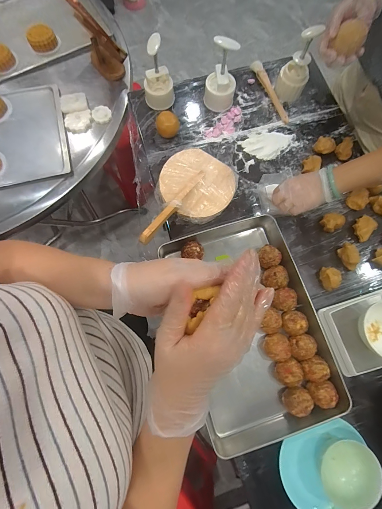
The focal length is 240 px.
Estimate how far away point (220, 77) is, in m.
0.586
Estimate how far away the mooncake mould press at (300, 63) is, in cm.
62.3
